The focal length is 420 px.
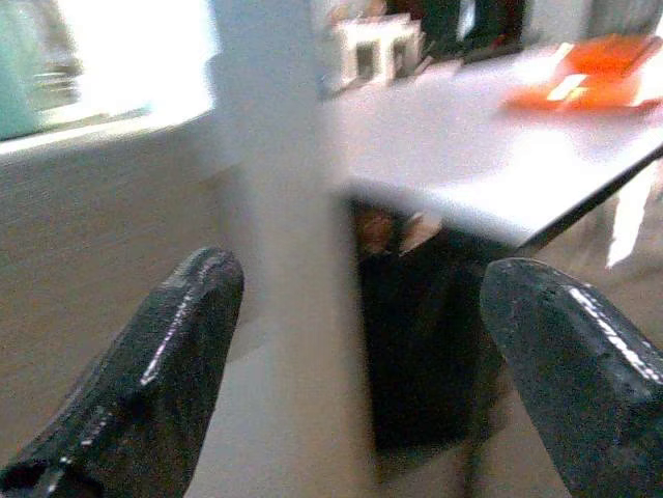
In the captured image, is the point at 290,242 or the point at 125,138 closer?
the point at 125,138

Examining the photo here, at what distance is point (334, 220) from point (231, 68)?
0.486 feet

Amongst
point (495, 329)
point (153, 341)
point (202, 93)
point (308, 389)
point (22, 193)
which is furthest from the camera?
point (308, 389)

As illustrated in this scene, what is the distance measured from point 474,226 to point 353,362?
0.202m

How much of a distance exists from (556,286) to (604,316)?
10 mm

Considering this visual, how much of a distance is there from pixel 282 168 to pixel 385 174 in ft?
0.418

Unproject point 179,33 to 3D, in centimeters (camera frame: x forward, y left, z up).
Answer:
(26.4, 9.6, 13.3)

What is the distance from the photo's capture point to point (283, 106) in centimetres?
29.4

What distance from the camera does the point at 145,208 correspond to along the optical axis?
248 millimetres

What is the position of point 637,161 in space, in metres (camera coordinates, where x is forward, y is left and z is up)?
(0.387, -0.287, 0.076)

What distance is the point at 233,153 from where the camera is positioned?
27.8 cm

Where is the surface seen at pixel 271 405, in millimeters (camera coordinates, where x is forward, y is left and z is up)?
(377, 53, -146)

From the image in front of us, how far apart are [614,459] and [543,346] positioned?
0.020m

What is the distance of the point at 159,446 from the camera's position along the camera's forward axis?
0.061 metres

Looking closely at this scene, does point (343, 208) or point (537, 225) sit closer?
point (537, 225)

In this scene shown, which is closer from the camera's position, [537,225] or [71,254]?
[71,254]

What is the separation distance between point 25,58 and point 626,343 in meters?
0.357

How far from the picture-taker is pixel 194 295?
0.246 feet

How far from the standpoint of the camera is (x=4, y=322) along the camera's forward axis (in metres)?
0.218

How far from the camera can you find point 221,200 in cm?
28.1

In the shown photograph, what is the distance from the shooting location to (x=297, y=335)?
14.56 inches

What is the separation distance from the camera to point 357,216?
0.385 m

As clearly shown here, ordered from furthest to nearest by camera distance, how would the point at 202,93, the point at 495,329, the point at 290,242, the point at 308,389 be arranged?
the point at 308,389 > the point at 290,242 > the point at 202,93 > the point at 495,329
